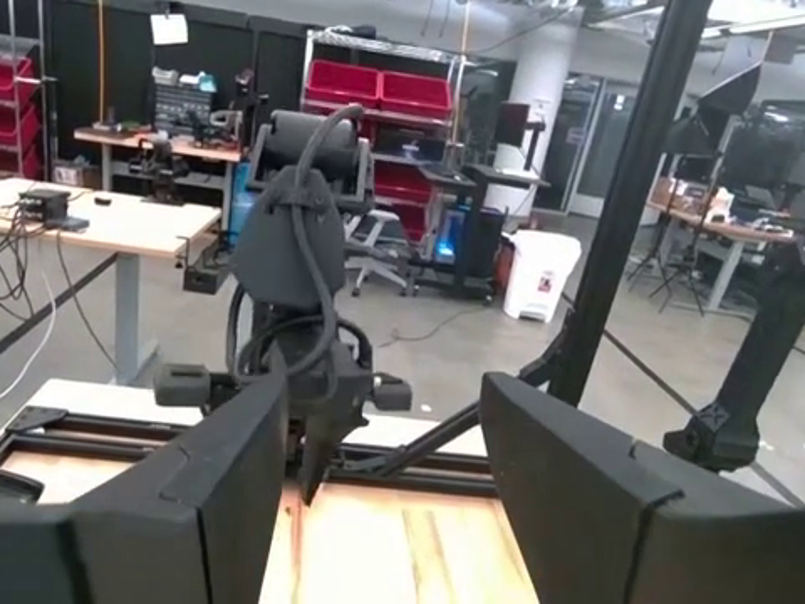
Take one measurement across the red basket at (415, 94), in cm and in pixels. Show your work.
Physical span ≈ 58.4 cm
Edges: (381, 90), (450, 100)
Span in pixels = √((450 − 381)² + (100 − 90)²) = 70 px
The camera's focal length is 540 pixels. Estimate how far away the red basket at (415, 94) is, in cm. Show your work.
Distance from the camera = focal length × physical span ÷ span in pixels = 540 × 58.4 ÷ 70 = 450.5 cm
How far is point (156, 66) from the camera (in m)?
4.457
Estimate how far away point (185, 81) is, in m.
4.376
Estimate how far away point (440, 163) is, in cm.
432.0
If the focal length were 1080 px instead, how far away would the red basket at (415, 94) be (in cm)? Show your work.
Distance from the camera = focal length × physical span ÷ span in pixels = 1080 × 58.4 ÷ 70 = 901.0 cm
